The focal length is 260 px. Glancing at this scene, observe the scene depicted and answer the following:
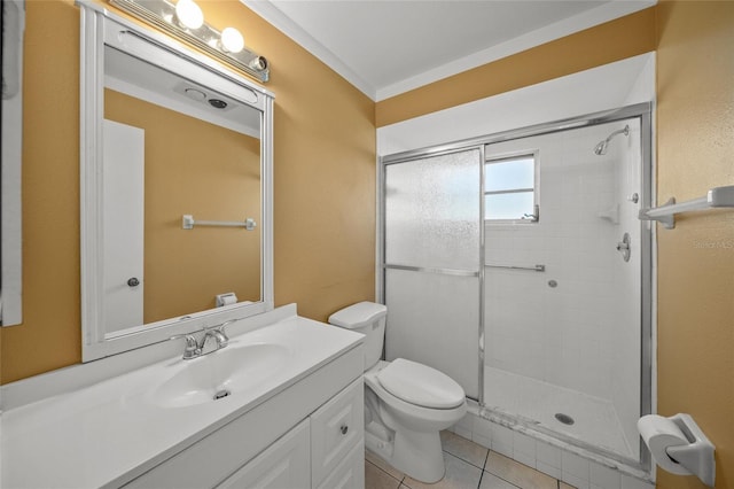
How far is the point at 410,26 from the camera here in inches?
55.6

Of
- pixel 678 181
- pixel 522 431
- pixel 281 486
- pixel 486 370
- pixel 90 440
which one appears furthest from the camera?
pixel 486 370

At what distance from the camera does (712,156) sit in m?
0.72

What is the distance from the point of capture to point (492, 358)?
7.85 feet

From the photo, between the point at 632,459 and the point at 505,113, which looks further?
the point at 505,113

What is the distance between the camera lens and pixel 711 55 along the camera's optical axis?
2.37 feet

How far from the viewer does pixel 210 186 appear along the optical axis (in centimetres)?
110

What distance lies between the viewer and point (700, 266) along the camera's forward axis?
31.3 inches

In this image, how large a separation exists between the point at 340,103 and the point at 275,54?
485 mm

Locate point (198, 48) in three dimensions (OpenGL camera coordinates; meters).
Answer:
(-0.67, 0.77, -1.04)

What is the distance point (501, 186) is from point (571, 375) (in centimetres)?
162

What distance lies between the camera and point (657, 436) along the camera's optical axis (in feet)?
2.43

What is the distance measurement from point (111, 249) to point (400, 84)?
193 centimetres

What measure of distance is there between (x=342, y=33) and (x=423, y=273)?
1599mm

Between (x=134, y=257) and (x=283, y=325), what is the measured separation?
2.10 feet

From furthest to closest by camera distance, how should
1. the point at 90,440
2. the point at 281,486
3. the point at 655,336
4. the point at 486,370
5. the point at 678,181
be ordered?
the point at 486,370 → the point at 655,336 → the point at 678,181 → the point at 281,486 → the point at 90,440

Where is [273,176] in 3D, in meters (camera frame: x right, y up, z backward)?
(-0.46, 0.34, -1.30)

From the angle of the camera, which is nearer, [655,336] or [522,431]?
[655,336]

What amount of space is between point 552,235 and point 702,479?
1714 millimetres

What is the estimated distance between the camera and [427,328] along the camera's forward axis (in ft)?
6.47

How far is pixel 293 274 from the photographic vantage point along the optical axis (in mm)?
1418

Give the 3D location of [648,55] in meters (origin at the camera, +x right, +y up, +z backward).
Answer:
(1.27, 0.85, -1.19)
